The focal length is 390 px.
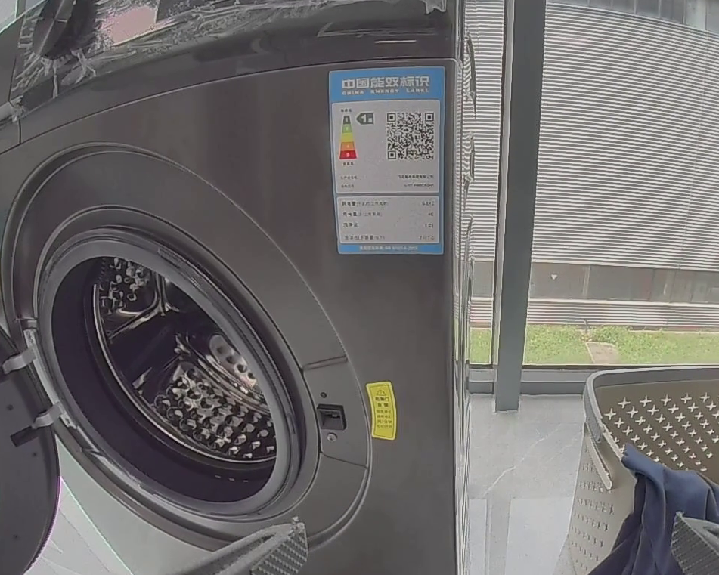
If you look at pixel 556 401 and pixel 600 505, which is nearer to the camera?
pixel 600 505

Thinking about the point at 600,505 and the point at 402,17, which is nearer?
the point at 402,17

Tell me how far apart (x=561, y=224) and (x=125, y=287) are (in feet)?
3.168

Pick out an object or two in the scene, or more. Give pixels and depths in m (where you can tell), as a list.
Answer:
- drum [178,378]
- energy-rating sticker [385,157]: 0.228 m
- small yellow sticker [380,412]: 0.291 m

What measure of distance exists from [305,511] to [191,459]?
0.659 feet

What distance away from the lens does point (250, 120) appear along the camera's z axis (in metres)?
0.243

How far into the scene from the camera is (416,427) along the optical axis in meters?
0.288

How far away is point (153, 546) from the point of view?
0.493 meters

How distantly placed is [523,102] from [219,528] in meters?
0.893

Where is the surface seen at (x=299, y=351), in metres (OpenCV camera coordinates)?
(-0.046, 0.048, 0.304)

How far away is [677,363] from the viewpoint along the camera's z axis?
946 millimetres

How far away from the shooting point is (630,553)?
282 mm

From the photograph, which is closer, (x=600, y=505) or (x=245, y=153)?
(x=245, y=153)

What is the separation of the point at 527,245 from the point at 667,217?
0.451m

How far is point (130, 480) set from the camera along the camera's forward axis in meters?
0.457

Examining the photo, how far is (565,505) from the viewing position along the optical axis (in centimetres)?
65.0

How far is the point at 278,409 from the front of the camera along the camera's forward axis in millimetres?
324

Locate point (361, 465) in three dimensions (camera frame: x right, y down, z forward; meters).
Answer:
(-0.004, 0.152, 0.323)
